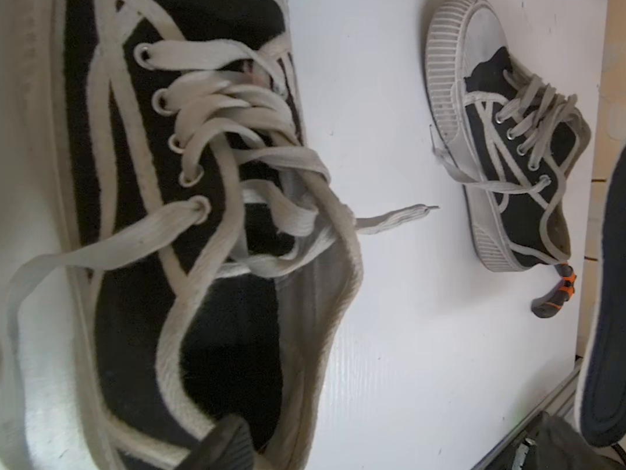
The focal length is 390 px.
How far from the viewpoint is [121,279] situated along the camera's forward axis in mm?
133

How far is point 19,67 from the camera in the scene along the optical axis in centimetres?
16.0

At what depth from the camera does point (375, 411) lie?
30.6 centimetres

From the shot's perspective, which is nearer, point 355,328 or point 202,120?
point 202,120

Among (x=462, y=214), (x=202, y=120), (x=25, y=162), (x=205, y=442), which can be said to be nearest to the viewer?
(x=205, y=442)

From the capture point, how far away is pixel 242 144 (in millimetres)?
149

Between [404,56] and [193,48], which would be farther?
[404,56]

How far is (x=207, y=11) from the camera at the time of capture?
0.155 m

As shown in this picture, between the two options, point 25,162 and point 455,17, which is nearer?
point 25,162

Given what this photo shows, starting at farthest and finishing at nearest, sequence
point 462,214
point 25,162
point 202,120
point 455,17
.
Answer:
point 462,214, point 455,17, point 25,162, point 202,120

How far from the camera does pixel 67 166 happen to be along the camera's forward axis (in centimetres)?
14.1

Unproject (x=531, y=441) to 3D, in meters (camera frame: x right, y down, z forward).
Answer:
(0.293, 0.260, 0.484)

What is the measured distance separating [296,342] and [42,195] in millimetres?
112

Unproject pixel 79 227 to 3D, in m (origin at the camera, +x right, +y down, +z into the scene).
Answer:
(-0.072, -0.003, 0.143)

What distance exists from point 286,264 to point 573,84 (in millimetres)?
561

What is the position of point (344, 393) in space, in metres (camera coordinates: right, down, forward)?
(0.025, 0.105, 0.283)

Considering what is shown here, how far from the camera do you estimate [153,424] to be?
0.139 metres

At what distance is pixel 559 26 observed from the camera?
441 mm

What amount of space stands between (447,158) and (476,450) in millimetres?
313

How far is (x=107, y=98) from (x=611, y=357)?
33.3cm

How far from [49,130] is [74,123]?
0.42 inches

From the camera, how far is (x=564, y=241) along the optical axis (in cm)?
32.2

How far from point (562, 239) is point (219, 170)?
0.321 m
